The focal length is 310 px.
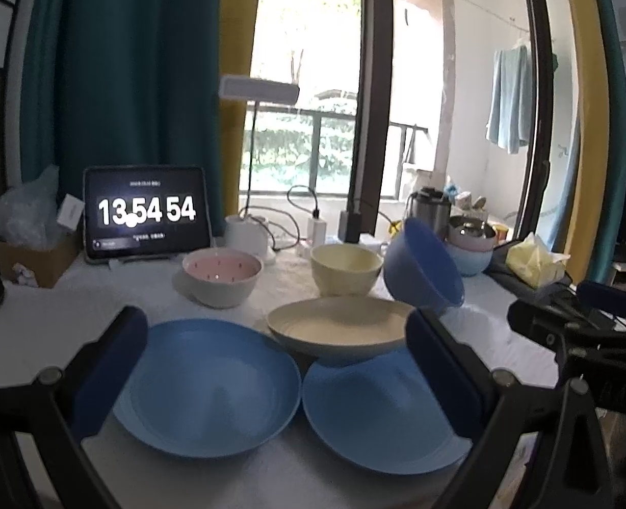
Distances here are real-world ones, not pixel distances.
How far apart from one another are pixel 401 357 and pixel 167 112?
0.57 metres

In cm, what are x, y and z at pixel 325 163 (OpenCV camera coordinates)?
(10.6, -67.6, 228.4)

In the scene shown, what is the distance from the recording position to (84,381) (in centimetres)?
6.2

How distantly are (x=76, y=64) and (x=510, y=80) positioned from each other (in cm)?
221.1

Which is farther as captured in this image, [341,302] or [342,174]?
[342,174]

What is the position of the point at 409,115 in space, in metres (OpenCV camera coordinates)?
(0.792, -1.070, 2.212)

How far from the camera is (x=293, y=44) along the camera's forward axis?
1833mm

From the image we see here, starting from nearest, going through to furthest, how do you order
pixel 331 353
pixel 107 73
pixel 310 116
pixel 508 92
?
1. pixel 331 353
2. pixel 107 73
3. pixel 508 92
4. pixel 310 116

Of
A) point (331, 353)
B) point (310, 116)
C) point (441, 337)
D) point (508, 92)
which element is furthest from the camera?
point (310, 116)

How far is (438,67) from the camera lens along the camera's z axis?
79.99 inches

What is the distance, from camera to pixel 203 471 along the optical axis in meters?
0.20

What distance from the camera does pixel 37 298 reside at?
0.33 metres

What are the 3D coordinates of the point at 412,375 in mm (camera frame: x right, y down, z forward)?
(118, 142, 333)

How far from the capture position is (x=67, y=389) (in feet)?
0.19

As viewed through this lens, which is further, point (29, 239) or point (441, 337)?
point (29, 239)

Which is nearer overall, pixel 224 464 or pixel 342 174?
pixel 224 464

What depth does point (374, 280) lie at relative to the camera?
1.580ft

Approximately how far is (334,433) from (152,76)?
0.64 metres

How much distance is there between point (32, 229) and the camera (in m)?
0.32

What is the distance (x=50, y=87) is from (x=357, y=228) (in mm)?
714

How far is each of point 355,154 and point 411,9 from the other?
1999 mm

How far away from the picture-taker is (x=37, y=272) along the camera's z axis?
1.111 ft

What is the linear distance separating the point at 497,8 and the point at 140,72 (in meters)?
3.16
